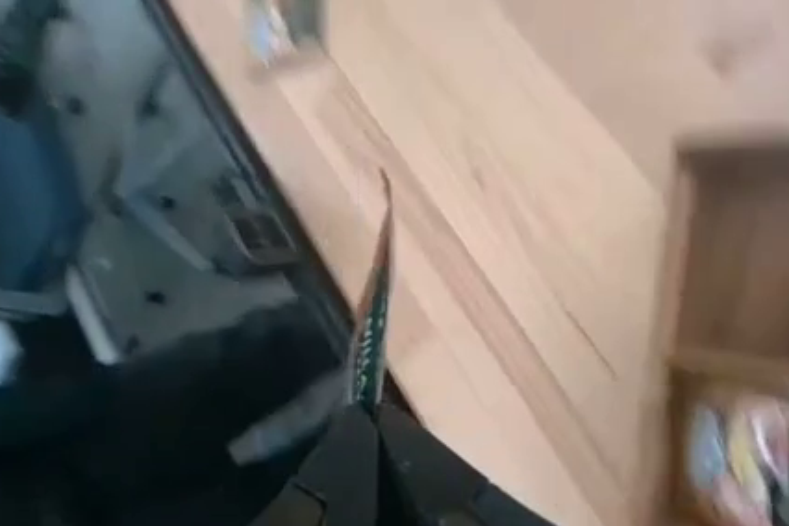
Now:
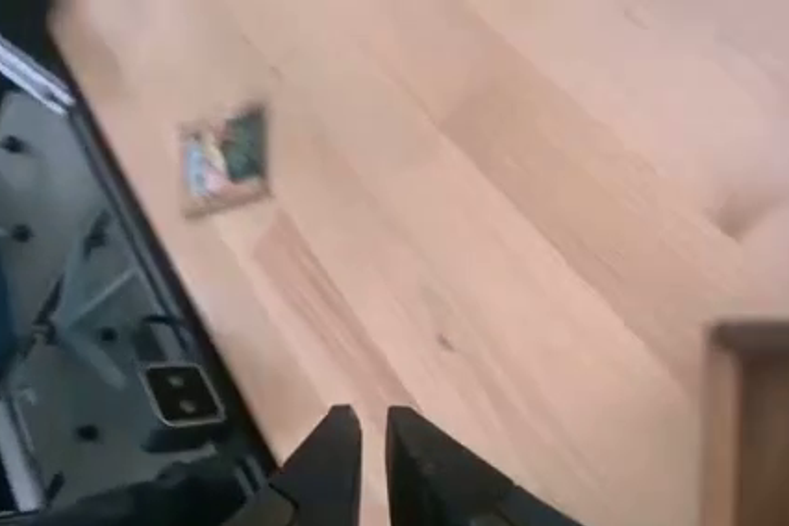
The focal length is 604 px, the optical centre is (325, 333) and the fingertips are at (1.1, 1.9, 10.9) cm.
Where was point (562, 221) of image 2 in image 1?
[579, 68]
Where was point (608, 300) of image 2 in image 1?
[614, 137]
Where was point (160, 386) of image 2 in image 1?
[242, 227]
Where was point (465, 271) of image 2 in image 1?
[497, 117]
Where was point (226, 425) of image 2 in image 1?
[299, 263]
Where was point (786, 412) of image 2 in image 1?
[739, 224]
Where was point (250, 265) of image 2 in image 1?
[312, 122]
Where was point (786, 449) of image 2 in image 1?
[736, 252]
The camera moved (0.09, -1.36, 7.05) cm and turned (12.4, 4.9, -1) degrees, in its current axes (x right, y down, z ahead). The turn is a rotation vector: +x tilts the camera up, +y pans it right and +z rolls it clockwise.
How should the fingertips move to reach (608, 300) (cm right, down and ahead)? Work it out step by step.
In image 1: (614, 137)
Lens distortion: small
Without the rotation = (614, 137) rotated by (-12.4, -4.9, 1) degrees = (544, 283)
Parallax in x = 544 - 608 = -64 px
Pixels from centre = 544 - 325 = 219 px
Depth = (focal length · move right - pixels from centre · move ahead) / parallax = (604 · 0.09 - 219 · 7.05) / (-64) = (54.36 - 1543.95) / (-64) = -1489.59 / (-64) = 23.3 cm
Right of the camera = (x - centre x) · depth / focal length = (608 - 325) · 23.3 / 604 = 10.9 cm
Down from the camera = (y - centre y) · depth / focal length = (300 - 333) · 23.3 / 604 = -1.3 cm
Offset = (right, down, depth) - fingertips = (10.9, -1.3, 23.3) - (1.1, 1.9, 10.9) = (9.8, -3.2, 12.4) cm
Between the fingers? no
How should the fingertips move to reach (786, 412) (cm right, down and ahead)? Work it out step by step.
In image 1: (739, 224)
Lens distortion: small
Without the rotation = (739, 224) rotated by (-12.4, -4.9, 1) degrees = (663, 364)
Parallax in x = 663 - 786 = -123 px
Pixels from centre = 663 - 325 = 338 px
Depth = (focal length · move right - pixels from centre · move ahead) / parallax = (604 · 0.09 - 338 · 7.05) / (-123) = (54.36 - 2382.9) / (-123) = -2328.54 / (-123) = 18.9 cm
Right of the camera ≈ 14.6 cm
Down from the camera ≈ 2.5 cm
Offset = (right, down, depth) - fingertips = (14.6, 2.5, 18.9) - (1.1, 1.9, 10.9) = (13.5, 0.6, 8.0) cm
Between the fingers? no
